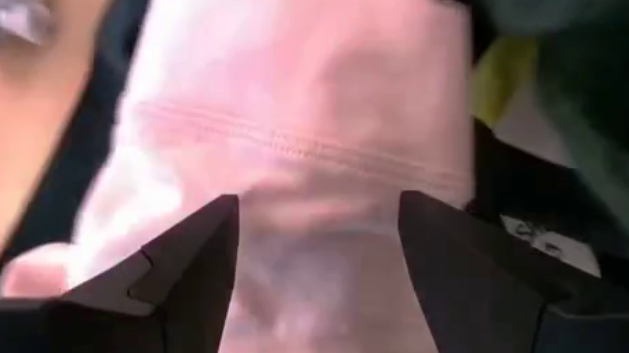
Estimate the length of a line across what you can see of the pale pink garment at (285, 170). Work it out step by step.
Real span ~ 10.2 cm
Edge pixels: (114, 146), (470, 196)
Span in the image = sqrt((470 - 114)**2 + (196 - 146)**2) = 359 px
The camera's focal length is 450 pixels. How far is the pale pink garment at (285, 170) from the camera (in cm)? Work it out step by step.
Depth = focal length * real span / span in the image = 450 * 10.2 / 359 = 12.8 cm
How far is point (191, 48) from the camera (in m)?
0.125
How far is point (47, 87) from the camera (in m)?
0.240
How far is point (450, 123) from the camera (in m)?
0.116
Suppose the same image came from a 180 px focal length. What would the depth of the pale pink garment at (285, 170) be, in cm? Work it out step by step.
Depth = focal length * real span / span in the image = 180 * 10.2 / 359 = 5.1 cm
